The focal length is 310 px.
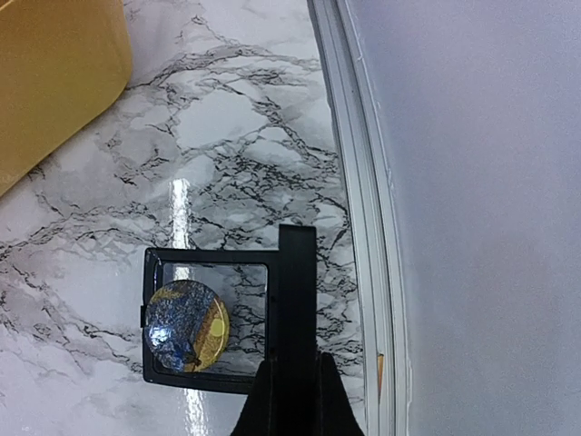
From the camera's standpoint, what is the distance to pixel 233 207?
0.588 ft

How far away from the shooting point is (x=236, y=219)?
0.18m

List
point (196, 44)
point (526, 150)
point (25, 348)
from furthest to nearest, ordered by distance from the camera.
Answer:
point (196, 44) → point (25, 348) → point (526, 150)

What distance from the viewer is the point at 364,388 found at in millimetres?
167

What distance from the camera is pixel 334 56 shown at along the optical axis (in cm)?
22.3

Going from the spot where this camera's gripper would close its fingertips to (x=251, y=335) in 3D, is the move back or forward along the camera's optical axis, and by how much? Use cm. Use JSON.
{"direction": "forward", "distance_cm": 7.0}

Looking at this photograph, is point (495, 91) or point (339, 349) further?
point (339, 349)

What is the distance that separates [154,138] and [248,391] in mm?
155

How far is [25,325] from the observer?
0.473 ft

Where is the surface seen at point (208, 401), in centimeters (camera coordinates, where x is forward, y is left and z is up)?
(15.4, 4.3, -10.5)

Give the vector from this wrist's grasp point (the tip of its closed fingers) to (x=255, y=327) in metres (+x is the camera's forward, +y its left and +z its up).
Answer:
(0.071, 0.016, -0.010)

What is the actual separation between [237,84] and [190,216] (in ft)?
0.31

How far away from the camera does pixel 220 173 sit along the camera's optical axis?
18.2 cm

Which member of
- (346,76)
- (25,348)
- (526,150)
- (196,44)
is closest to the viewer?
(526,150)

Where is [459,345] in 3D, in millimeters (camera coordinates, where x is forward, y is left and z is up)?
(154, -104, -77)

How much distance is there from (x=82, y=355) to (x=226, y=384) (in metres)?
0.10

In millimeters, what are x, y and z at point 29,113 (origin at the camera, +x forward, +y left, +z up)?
(117, 130, 52)

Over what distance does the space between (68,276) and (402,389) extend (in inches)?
8.73

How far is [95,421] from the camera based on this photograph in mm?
139

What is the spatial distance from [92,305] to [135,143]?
0.10m

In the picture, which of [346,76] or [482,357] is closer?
[482,357]

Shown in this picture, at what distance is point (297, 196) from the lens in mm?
186

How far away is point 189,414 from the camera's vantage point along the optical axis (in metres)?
0.15

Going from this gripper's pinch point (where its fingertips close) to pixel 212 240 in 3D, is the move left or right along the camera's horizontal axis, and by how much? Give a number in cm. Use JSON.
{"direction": "left", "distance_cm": 4.1}

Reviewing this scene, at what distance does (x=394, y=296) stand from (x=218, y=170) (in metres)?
0.14

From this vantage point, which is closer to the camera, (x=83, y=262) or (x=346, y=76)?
(x=83, y=262)

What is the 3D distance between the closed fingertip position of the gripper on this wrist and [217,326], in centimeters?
4.8
